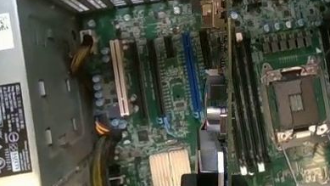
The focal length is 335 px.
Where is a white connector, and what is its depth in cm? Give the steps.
Location: (118, 78)
Edges: (114, 40), (126, 115)
Span in pixels = sqrt((126 - 114)^2 + (115 - 40)^2) = 76 px
Actual span ≈ 8.5 cm
Distance from the camera = focal length * actual span / span in pixels = 335 * 8.5 / 76 = 37.5 cm
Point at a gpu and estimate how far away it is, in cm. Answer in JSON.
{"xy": [209, 156], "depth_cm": 12.9}
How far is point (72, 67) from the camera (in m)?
0.323
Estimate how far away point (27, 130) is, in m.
0.235
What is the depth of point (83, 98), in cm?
36.8
